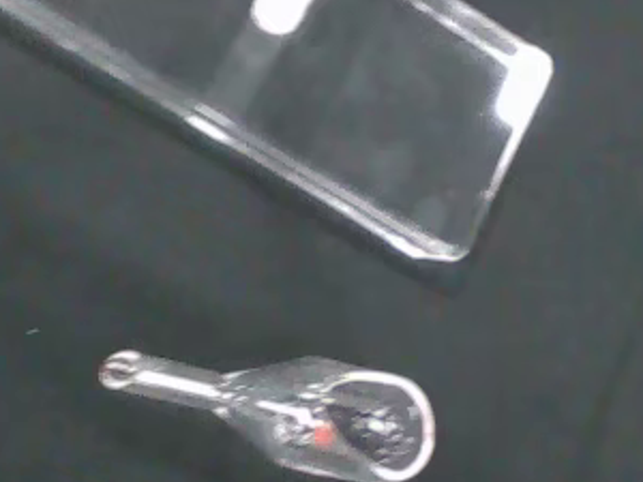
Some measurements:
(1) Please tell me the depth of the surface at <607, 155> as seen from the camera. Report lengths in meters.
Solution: roughly 0.50m
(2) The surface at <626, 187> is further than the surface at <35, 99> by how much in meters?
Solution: roughly 0.07m
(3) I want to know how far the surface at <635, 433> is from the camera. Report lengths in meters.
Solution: roughly 0.47m
